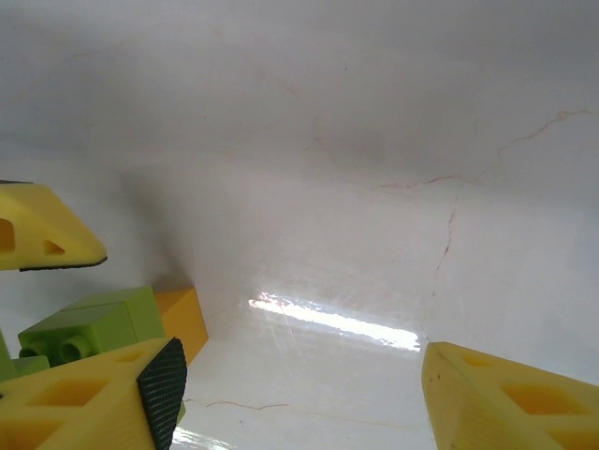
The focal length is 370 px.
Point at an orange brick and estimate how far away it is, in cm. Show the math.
Position in the image: (182, 320)
Endpoints: (175, 291), (194, 358)
Size in the image = sqrt((194 - 175)^2 + (358 - 291)^2) = 70 px
Actual size: about 3.7 cm
Distance from the camera = focal length * actual size / size in the image = 370 * 3.7 / 70 = 19.6 cm
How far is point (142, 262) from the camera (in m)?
0.203
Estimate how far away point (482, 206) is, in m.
0.172
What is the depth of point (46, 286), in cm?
21.5
